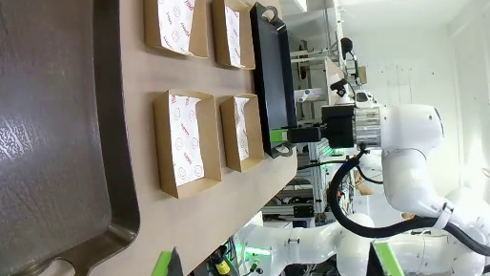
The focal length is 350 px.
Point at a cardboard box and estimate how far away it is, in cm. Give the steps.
Location: (205, 107)
Edge pixels: (183, 90), (192, 195)
Size in the image = √((192 − 183)² + (195 − 90)²) = 105 px
True size ≈ 15.6 cm
Distance from the camera = focal length × true size ÷ size in the image = 350 × 15.6 ÷ 105 = 52.0 cm
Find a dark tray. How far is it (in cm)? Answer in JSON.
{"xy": [59, 198], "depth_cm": 27.2}
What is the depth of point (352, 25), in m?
4.487
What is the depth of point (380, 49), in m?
4.448
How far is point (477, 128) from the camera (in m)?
4.054
